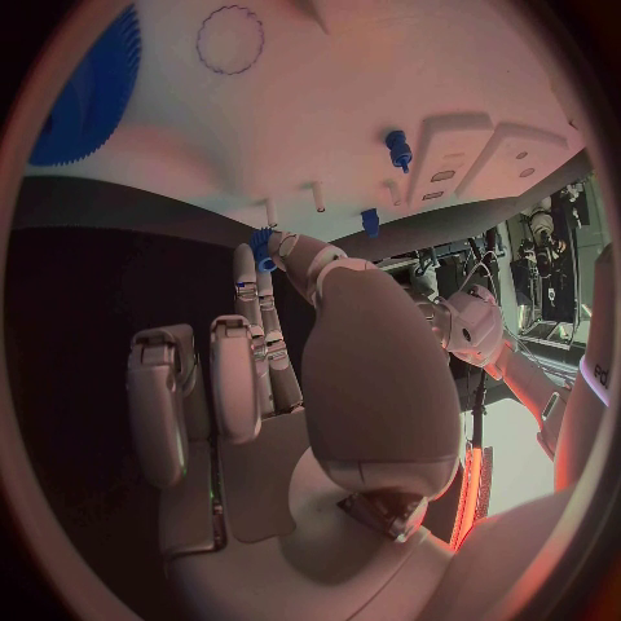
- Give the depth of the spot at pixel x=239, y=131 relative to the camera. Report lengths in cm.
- approx. 6.7 centimetres
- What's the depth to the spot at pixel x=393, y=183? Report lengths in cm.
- approx. 13.6 centimetres
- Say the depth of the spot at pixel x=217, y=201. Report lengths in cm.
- approx. 11.4 centimetres
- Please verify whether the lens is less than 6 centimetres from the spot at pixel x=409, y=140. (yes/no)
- no
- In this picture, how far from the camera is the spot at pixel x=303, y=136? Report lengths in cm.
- approx. 8.1 centimetres
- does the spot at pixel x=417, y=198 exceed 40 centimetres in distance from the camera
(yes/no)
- no
